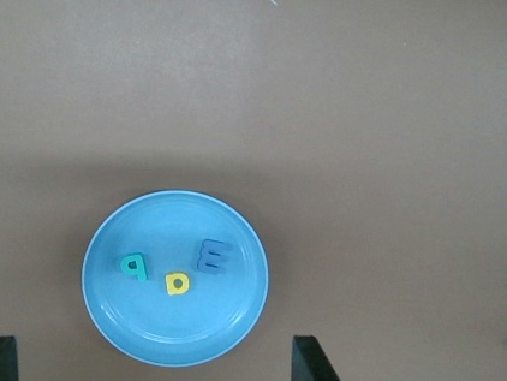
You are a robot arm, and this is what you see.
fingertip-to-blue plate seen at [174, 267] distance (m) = 0.351
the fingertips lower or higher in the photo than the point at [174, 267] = lower
